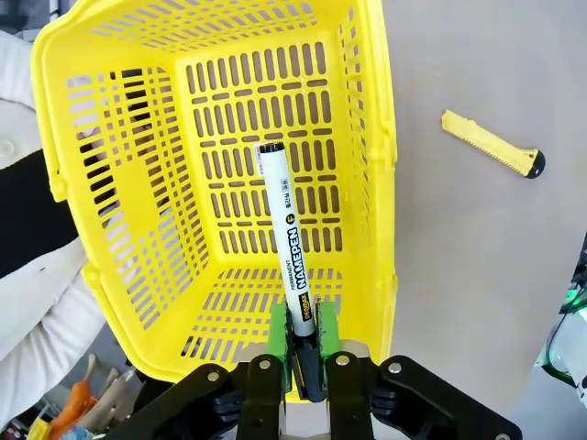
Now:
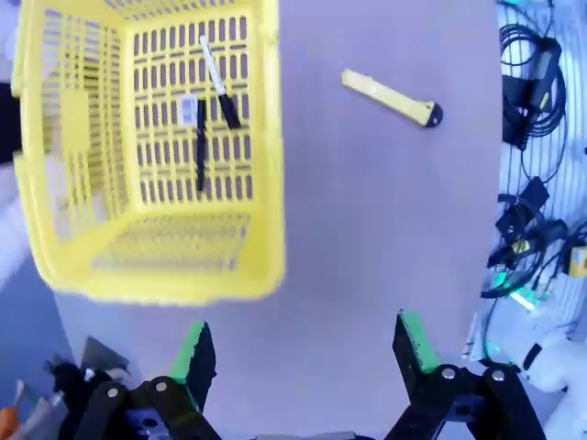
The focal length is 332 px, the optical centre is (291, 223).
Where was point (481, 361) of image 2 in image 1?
[543, 366]
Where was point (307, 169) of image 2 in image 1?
[400, 219]
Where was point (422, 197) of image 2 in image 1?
[514, 244]
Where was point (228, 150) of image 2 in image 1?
[314, 202]
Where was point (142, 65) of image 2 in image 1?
[202, 105]
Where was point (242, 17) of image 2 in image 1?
[318, 43]
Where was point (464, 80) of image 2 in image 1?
[569, 118]
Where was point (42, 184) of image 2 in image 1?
[117, 283]
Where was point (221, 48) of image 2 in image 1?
[296, 83]
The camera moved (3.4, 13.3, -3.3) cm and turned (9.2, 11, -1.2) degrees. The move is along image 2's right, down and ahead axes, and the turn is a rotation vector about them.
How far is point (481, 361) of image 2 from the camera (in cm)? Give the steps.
Same point in image 1: (543, 366)
Lens distortion: too large to triangulate
Estimated depth ≈ 67.9 cm
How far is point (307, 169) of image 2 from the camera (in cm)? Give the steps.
Same point in image 1: (400, 219)
Lens distortion: small
With the camera's turn undone = (400, 219) rotated by (-9.2, -11, 1.2) degrees = (333, 273)
Disparity in y = 273 - 169 = 104 px
Pixels from centre = 273 - 223 = 50 px
Depth = (focal length * move down - pixels from centre * move ahead) / disparity = (332 * 13.3 - 50 * (-3.3)) / 104 = (4415.6 - (-165)) / 104 = 4580.6 / 104 = 44.0 cm
